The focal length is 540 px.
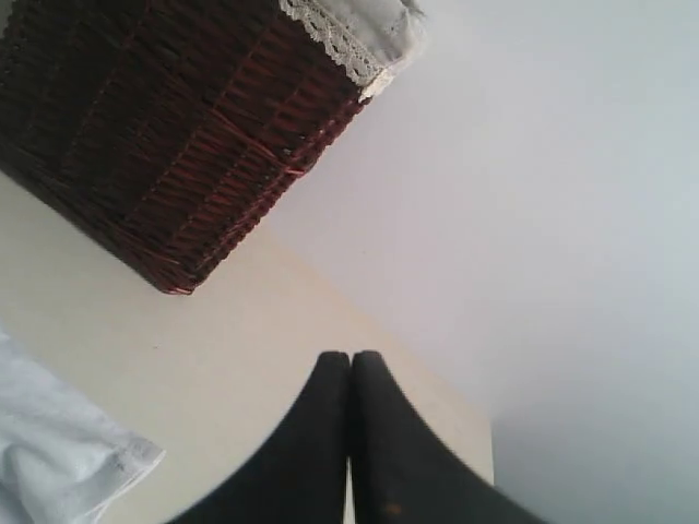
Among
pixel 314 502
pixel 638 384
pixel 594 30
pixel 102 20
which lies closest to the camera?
pixel 314 502

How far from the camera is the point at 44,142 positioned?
521 mm

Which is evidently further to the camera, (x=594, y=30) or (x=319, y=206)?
(x=319, y=206)

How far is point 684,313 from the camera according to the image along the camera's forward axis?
0.679 metres

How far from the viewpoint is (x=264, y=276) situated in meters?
0.708

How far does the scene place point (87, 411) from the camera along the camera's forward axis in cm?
44.1

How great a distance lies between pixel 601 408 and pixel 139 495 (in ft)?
2.073

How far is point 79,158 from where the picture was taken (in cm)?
52.2

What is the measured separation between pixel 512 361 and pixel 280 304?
0.347 m

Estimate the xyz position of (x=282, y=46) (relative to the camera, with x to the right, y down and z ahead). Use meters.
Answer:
(-0.053, -0.157, 0.436)

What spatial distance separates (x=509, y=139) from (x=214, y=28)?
1.195 feet

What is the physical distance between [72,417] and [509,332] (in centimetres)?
55.1

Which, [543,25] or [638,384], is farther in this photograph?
[638,384]

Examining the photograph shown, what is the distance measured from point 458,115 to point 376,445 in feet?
1.986

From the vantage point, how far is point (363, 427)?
0.287ft

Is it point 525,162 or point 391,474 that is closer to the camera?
point 391,474

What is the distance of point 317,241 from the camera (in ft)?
2.540

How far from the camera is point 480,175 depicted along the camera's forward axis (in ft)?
2.193

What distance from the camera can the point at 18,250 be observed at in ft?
1.628

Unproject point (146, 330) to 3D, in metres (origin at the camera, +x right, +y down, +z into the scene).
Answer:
(-0.198, 0.088, 0.532)

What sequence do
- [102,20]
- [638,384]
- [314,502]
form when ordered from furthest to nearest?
[638,384]
[102,20]
[314,502]

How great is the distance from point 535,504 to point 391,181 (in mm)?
601

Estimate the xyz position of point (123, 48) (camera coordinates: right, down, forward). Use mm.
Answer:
(-189, -163, 459)
